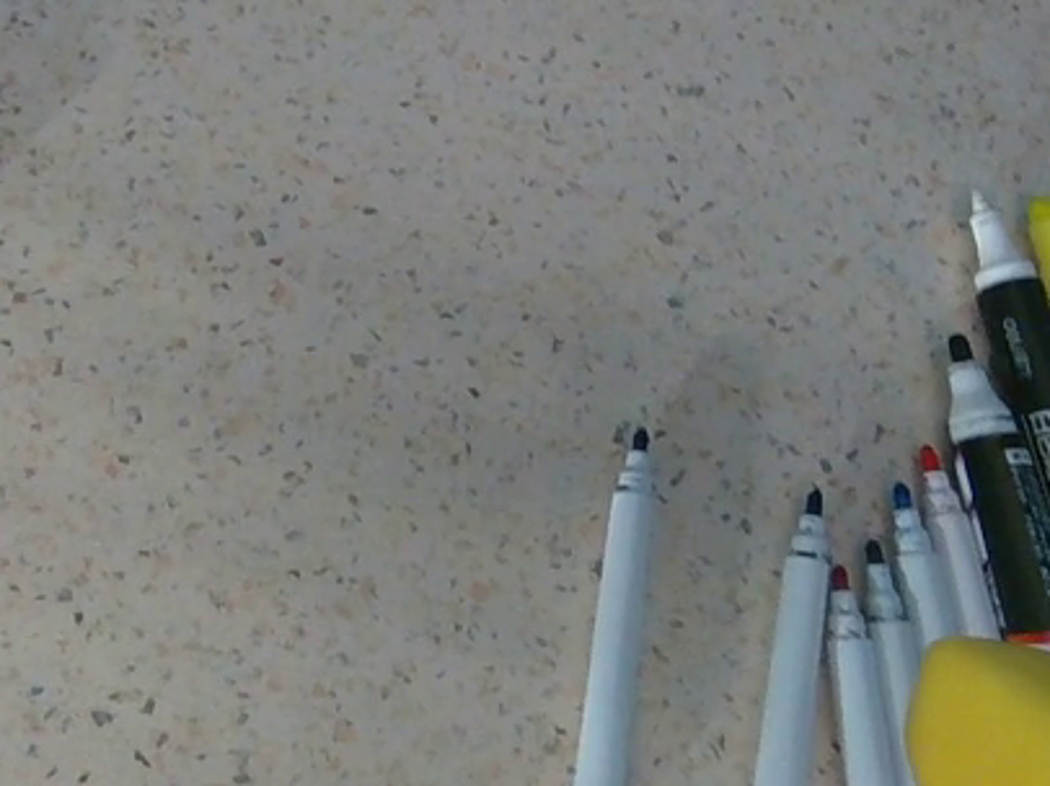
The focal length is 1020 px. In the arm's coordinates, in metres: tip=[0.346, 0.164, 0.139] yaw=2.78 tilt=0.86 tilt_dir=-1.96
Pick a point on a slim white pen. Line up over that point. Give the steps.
Slim white pen: at (632, 523)
Going straight down, the gripper lands at: (376, 728)
Offset right in the picture ≈ 0.055 m
Offset up in the picture ≈ 0.041 m
Picture right, in the arm's axes = (cos(yaw), sin(yaw)) = (cos(2.78), sin(2.78)) = (-0.935, 0.354)
Picture up, in the arm's axes = (-sin(yaw), cos(yaw)) = (-0.354, -0.935)
Move = offset right × picture right + offset up × picture up = 0.055 × (-0.935, 0.354) + 0.041 × (-0.354, -0.935) = (-0.066, -0.019) m
Target = tip + move = (0.346, 0.164) + (-0.066, -0.019) = (0.280, 0.145) m
Length of the move = √((-0.066)² + (-0.019)²) = 0.069 m
Lined up already (within 0.02 m)? 0.069 ≥ 0.02, so no
